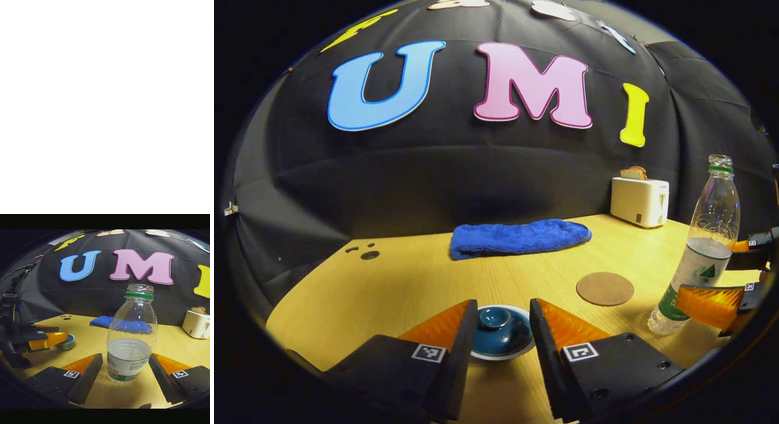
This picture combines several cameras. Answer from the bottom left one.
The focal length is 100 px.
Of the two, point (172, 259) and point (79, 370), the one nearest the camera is point (79, 370).
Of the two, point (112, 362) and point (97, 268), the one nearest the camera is point (112, 362).
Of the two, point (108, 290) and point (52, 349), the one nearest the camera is point (52, 349).
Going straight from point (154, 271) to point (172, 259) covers 19 cm.
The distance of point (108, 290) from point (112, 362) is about 61 cm.
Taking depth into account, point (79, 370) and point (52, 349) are 27 cm apart.
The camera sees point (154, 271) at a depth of 49 cm.
